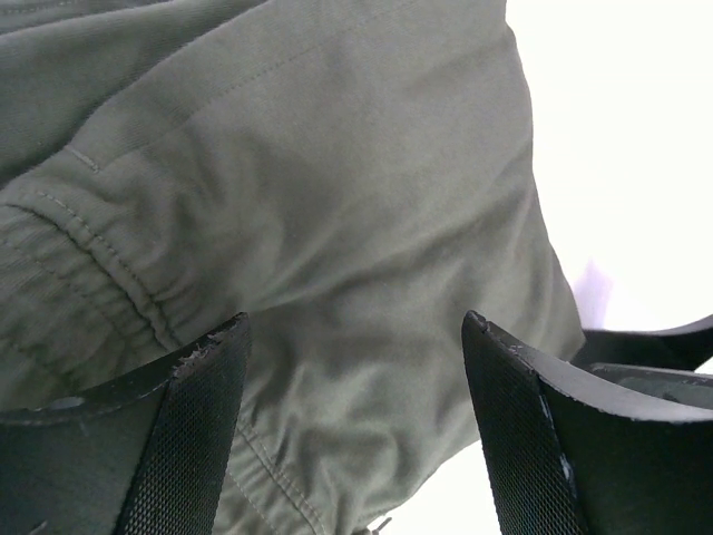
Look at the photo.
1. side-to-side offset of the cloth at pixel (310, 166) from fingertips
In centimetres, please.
From here, 1.2 cm to the left.
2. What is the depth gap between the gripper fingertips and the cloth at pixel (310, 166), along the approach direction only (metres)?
I'd say 0.054 m.
